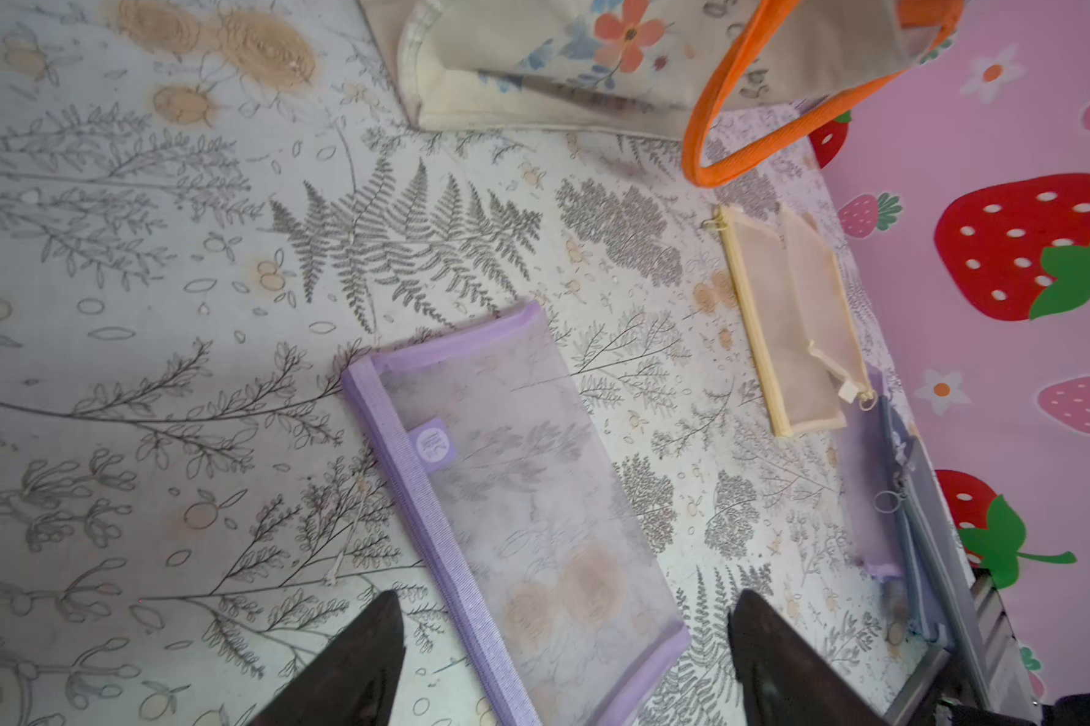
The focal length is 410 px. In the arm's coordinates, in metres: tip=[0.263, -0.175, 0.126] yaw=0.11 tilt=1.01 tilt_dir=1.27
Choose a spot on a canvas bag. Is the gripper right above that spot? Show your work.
Canvas bag: pixel (610, 61)
Where the gripper would land: (436, 588)
Gap right in the picture ≈ 0.046 m
Gap up in the picture ≈ 0.274 m
Picture right, in the arm's axes = (cos(yaw), sin(yaw)) = (cos(0.11), sin(0.11)) = (0.994, 0.110)
Picture up, in the arm's axes = (-sin(yaw), cos(yaw)) = (-0.110, 0.994)
Move = gap right * picture right + gap up * picture up = 0.046 * (0.994, 0.110) + 0.274 * (-0.110, 0.994) = (0.016, 0.277) m
Target = tip + move = (0.263, -0.175) + (0.016, 0.277) = (0.279, 0.102) m
Distance to move = sqrt(0.016^2 + 0.277^2) = 0.277 m
Lined up (within 0.02 m)? 0.277 >= 0.02, so no
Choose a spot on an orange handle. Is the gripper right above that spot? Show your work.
Orange handle: pixel (932, 15)
Where the gripper would land: (436, 588)
Gap right in the picture ≈ 0.195 m
Gap up in the picture ≈ 0.283 m
Picture right, in the arm's axes = (cos(yaw), sin(yaw)) = (cos(0.11), sin(0.11)) = (0.994, 0.110)
Picture up, in the arm's axes = (-sin(yaw), cos(yaw)) = (-0.110, 0.994)
Move = gap right * picture right + gap up * picture up = 0.195 * (0.994, 0.110) + 0.283 * (-0.110, 0.994) = (0.163, 0.303) m
Target = tip + move = (0.263, -0.175) + (0.163, 0.303) = (0.426, 0.128) m
Distance to move = sqrt(0.163^2 + 0.303^2) = 0.344 m
Lined up (within 0.02 m)? 0.344 >= 0.02, so no
